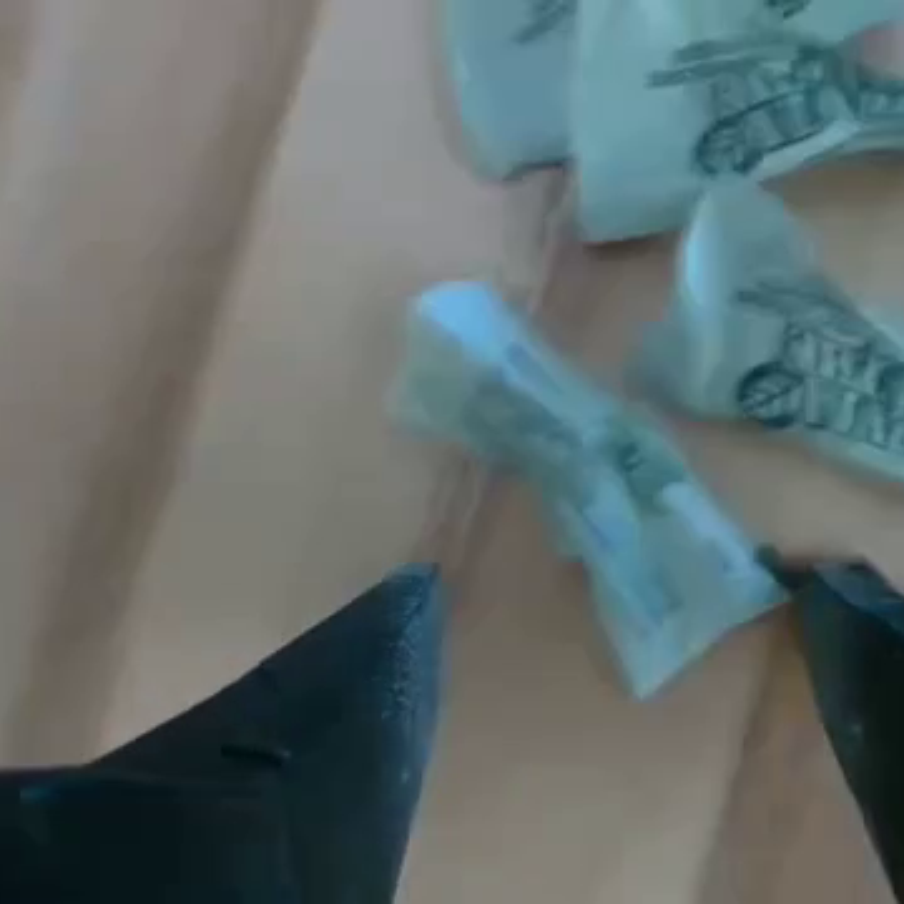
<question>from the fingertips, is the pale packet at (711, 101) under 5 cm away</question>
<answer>no</answer>
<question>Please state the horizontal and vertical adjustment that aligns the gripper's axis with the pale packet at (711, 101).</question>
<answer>right: 0.9 cm / up: 6.1 cm</answer>
